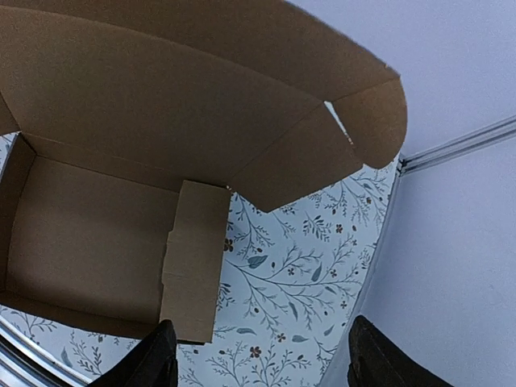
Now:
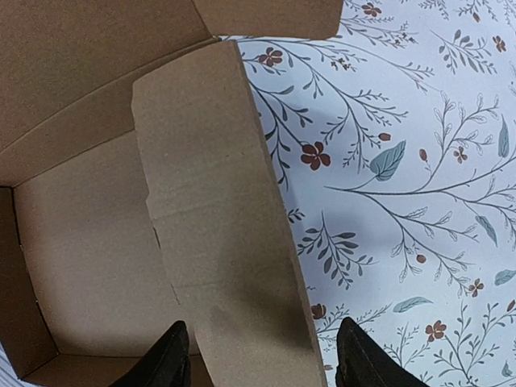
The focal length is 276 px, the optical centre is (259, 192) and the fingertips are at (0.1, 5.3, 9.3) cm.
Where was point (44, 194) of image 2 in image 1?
[63, 179]
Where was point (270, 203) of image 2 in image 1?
[219, 265]
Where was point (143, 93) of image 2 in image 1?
[188, 189]
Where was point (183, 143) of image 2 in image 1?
[196, 219]
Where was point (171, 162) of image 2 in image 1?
[188, 224]
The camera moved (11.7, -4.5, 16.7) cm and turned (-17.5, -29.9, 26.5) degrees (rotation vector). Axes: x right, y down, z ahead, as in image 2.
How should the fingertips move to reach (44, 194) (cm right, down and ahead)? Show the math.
In image 1: (63, 179)
Lens distortion: too large to triangulate
Depth by eye ≈ 19.8 cm
Right of the camera ≈ -19.5 cm
Down from the camera ≈ 0.2 cm
From the fingertips = (right, down, depth) - fingertips = (-19.5, 0.2, 19.8) - (0.1, 5.3, 9.3) = (-19.6, -5.1, 10.5) cm
Is that point where the fingertips would close? no
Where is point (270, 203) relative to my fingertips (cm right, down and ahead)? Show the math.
In image 1: (219, 265)
Lens distortion: small
Without the rotation = (219, 265) rotated by (17.5, 29.9, -26.5) degrees = (383, 158)
Shift in x = 383 - 270 = 113 px
Pixels from centre = 383 - 259 = 124 px
Depth = (focal length · move right - pixels from centre · move ahead) / shift = (276 · 11.7 - 124 · 16.7) / 113 = (3229.2 - 2070.8) / 113 = 1158.4 / 113 = 10.3 cm
Right of the camera = (x - centre x) · depth / focal length = (270 - 259) · 10.3 / 276 = 0.4 cm
Down from the camera = (y - centre y) · depth / focal length = (203 - 192) · 10.3 / 276 = 0.4 cm
From the fingertips = (right, down, depth) - fingertips = (0.4, 0.4, 10.3) - (0.1, 5.3, 9.3) = (0.3, -4.9, 1.0) cm
Is that point where the fingertips would close? no
